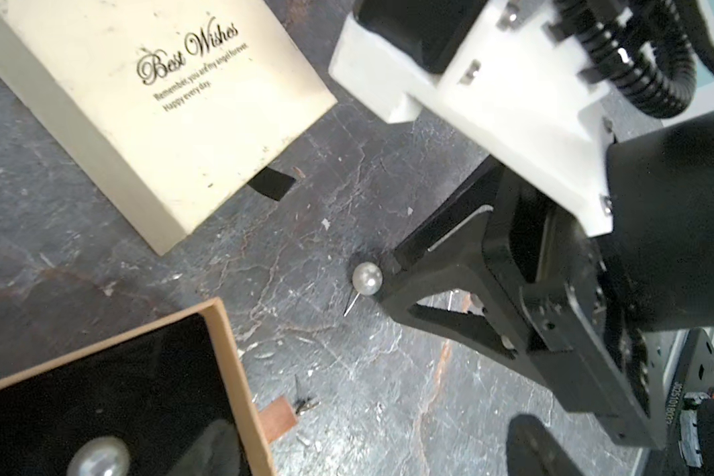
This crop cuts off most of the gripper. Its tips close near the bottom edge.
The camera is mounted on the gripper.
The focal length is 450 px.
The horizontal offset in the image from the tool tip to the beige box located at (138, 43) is 7.1 cm left.
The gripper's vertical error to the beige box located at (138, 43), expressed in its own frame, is 6.4 cm up.
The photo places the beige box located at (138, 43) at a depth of 13.8 cm.
